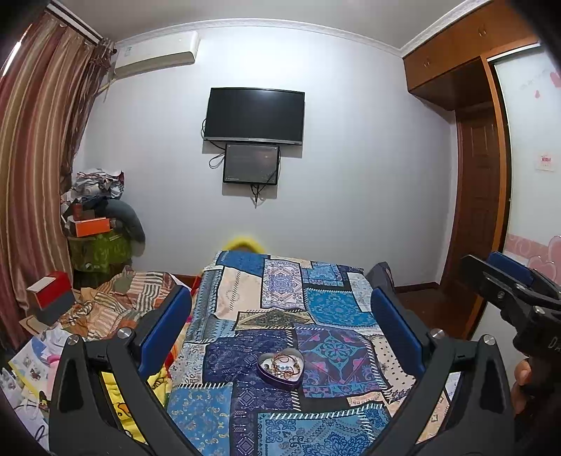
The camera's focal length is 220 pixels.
Weighing the surface at x=422, y=268 against the surface at x=143, y=290 for camera distance, the nearer is the surface at x=143, y=290.
Weighing the surface at x=450, y=309 against the surface at x=406, y=347 for camera distance, the nearer is the surface at x=406, y=347.
The photo places the surface at x=420, y=71 at a depth of 1.27 m.
Straight-line distance, the surface at x=406, y=347 to the surface at x=143, y=290: 1.17 m.
In the real scene, the surface at x=450, y=309 and the surface at x=199, y=81 are separated by 3.08 m, point to point.
In this image, the depth of the surface at x=109, y=127 is roughly 1.34 m.
